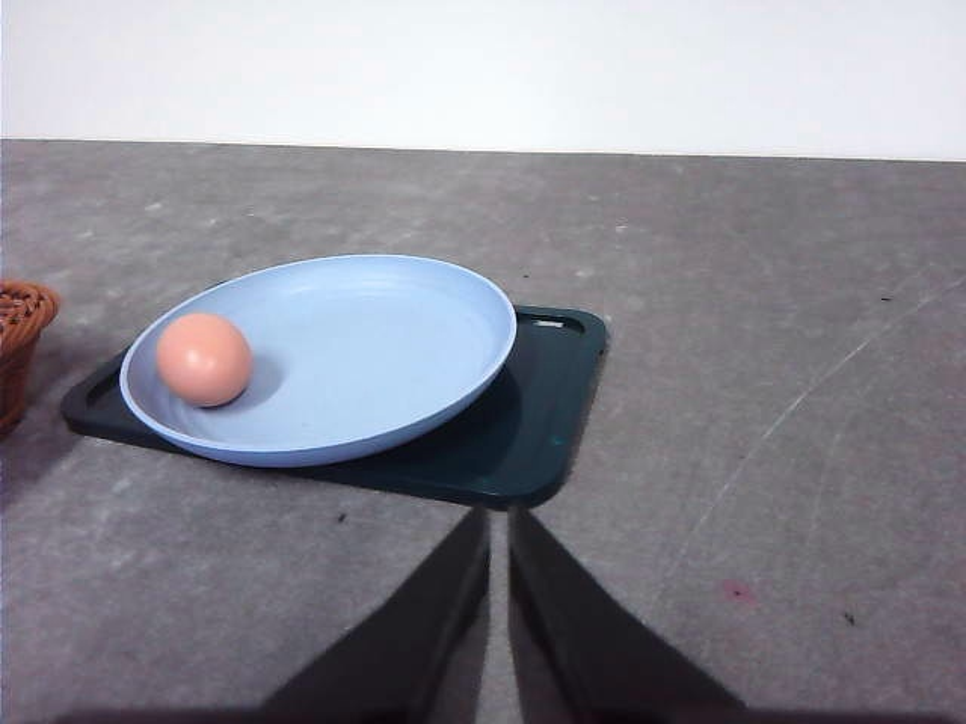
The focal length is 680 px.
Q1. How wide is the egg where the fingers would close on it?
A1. 4.9 centimetres

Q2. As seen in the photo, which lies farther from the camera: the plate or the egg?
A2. The plate

